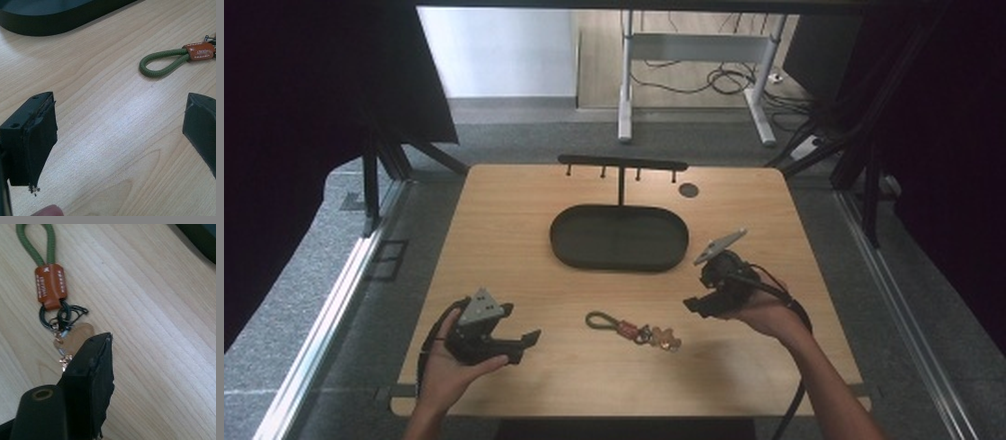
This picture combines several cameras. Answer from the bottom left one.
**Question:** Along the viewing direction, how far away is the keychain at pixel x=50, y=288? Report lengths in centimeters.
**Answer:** 21.4 cm

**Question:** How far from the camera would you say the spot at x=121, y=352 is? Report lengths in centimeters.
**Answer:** 20.4 cm

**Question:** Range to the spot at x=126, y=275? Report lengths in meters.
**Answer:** 0.220 m

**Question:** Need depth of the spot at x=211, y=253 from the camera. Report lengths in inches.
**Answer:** 8.1 in

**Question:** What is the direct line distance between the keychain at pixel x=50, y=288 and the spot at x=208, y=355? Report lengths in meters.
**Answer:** 0.148 m

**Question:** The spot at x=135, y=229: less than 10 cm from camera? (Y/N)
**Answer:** N

